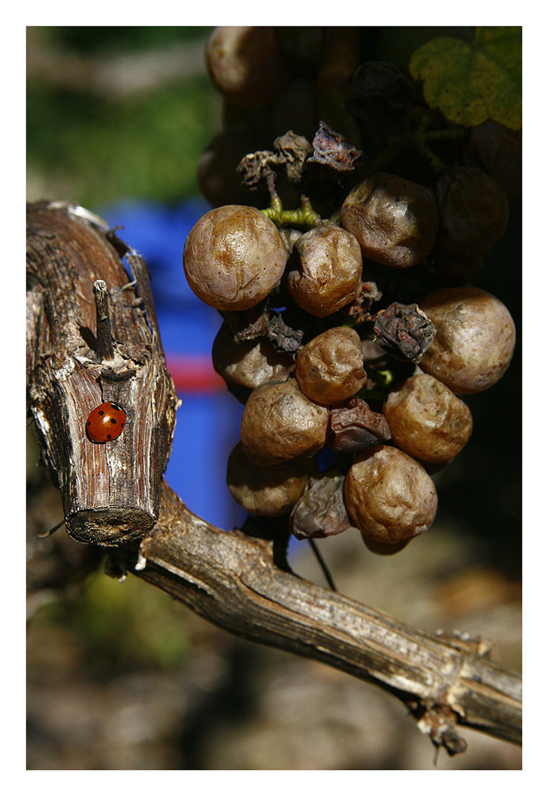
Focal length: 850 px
Measured from the camera, the weathered vine stump located at [162, 529] is fourteen centimetres away.
The z-distance from the camera to the brown dried grape located at [233, 257] is twelve centimetres.
